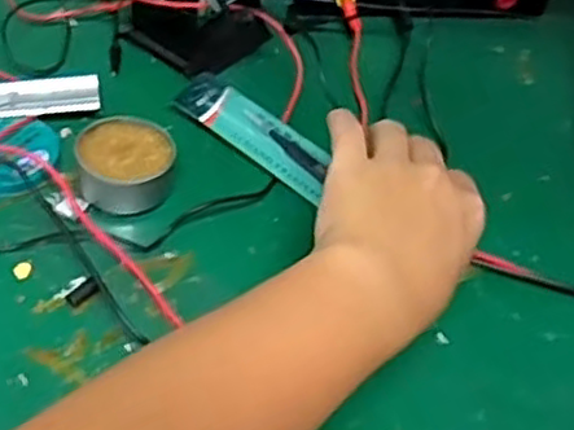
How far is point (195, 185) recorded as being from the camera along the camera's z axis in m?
0.560

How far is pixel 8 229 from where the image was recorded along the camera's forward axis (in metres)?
0.504

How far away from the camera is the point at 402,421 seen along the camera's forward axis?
465mm

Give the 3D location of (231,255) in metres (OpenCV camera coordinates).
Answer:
(-0.037, 0.024, 0.520)

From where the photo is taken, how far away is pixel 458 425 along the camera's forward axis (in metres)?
0.470

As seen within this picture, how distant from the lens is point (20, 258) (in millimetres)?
493

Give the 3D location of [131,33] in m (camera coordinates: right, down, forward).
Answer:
(-0.124, -0.144, 0.645)

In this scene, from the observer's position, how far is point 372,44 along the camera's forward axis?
2.211 feet

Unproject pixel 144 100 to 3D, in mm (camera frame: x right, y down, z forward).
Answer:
(-104, -83, 593)

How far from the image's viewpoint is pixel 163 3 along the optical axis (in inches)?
23.11

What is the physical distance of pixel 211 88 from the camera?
59.8 cm

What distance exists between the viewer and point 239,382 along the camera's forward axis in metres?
0.328
